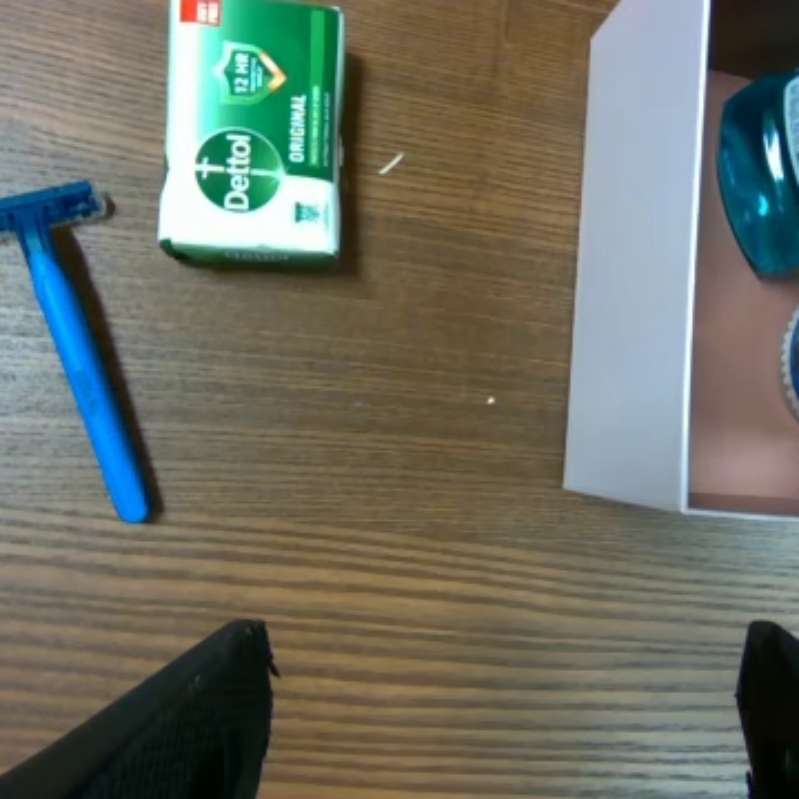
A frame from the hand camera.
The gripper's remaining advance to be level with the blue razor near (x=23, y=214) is 0.160 metres.
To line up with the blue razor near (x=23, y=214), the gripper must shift left.
